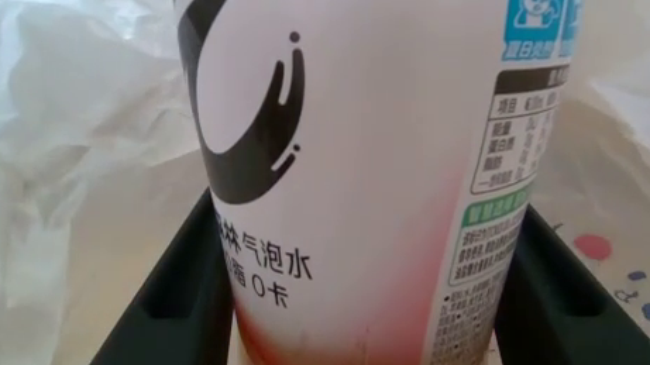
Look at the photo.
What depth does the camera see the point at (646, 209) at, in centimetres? 19.9 cm
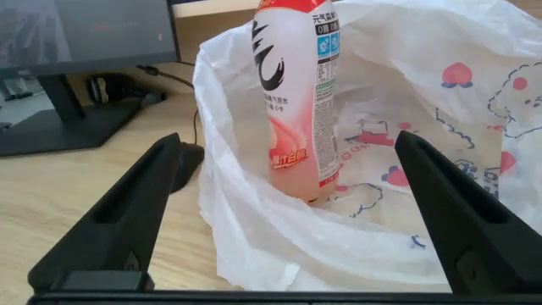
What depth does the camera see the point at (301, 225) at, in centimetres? 18.6 cm
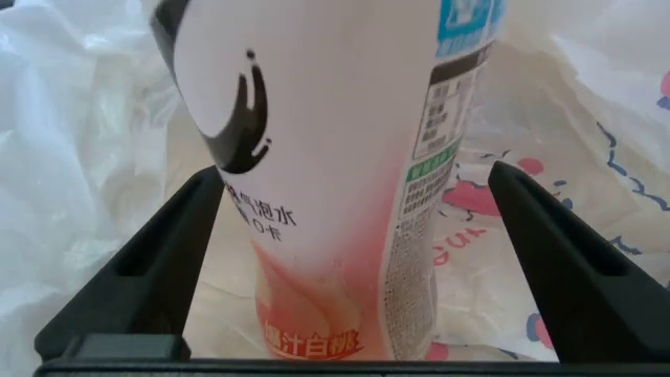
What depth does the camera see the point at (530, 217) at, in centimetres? 9.7 cm
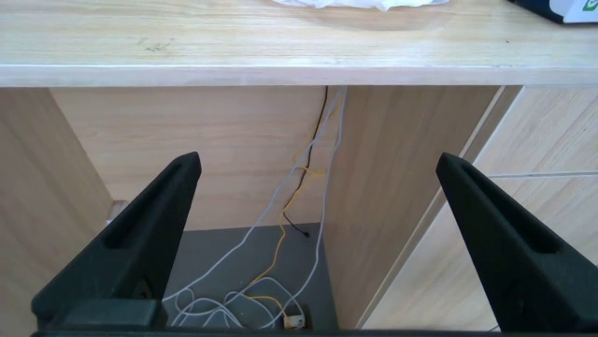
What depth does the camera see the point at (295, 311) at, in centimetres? 105.2 cm
